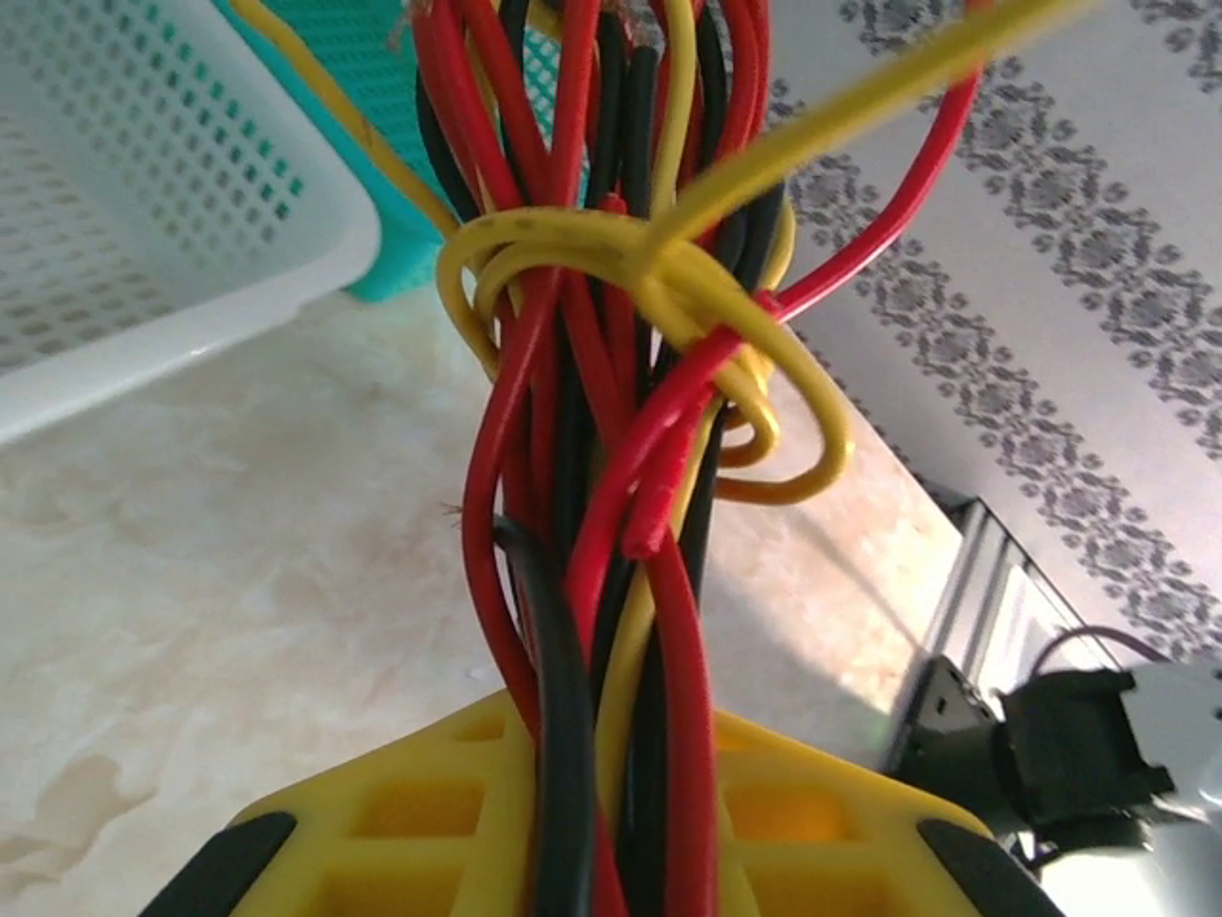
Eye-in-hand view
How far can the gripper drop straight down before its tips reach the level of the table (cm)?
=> about 24.4 cm
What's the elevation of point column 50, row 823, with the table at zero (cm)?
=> about 0.0 cm
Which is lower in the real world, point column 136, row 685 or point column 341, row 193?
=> point column 136, row 685
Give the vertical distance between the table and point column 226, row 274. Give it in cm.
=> about 3.0 cm
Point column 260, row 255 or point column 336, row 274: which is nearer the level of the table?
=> point column 260, row 255
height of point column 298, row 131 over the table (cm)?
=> about 10.5 cm
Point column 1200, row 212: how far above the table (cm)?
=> about 26.1 cm
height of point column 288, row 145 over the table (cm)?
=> about 10.0 cm
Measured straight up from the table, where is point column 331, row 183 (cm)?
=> about 10.3 cm
